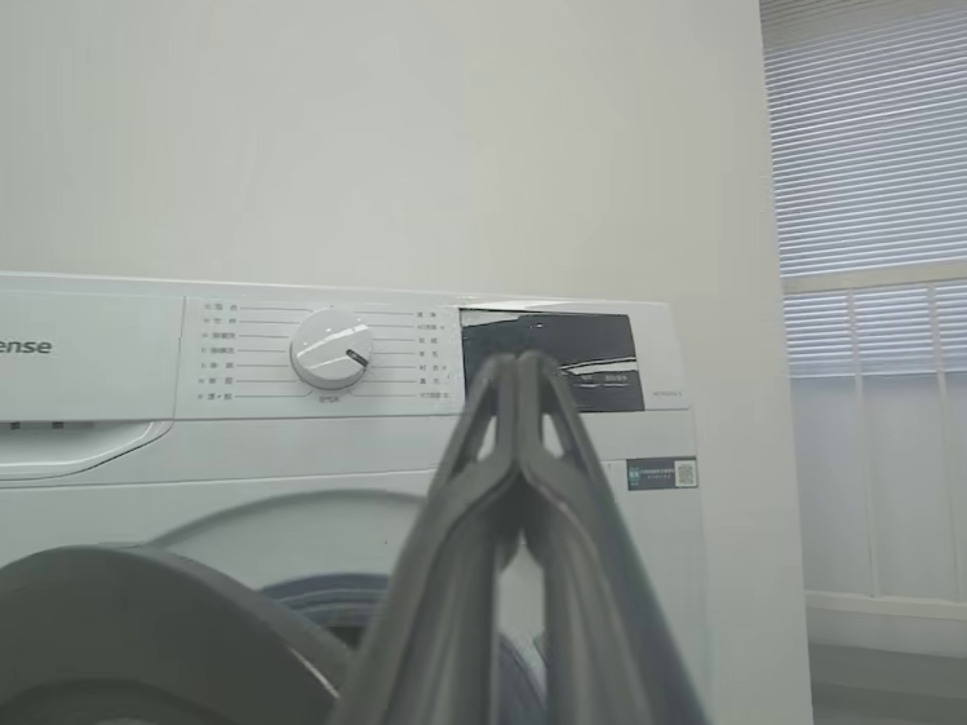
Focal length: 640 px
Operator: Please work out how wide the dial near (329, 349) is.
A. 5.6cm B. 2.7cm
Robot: A
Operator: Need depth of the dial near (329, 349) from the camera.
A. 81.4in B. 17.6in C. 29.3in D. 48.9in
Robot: B
